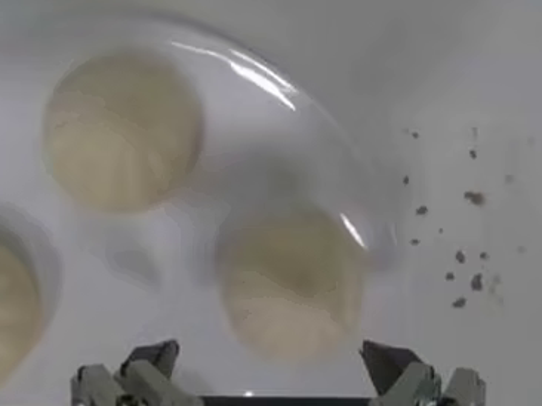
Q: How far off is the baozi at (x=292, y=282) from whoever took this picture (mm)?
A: 284
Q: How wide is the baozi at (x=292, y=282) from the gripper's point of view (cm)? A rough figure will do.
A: 9
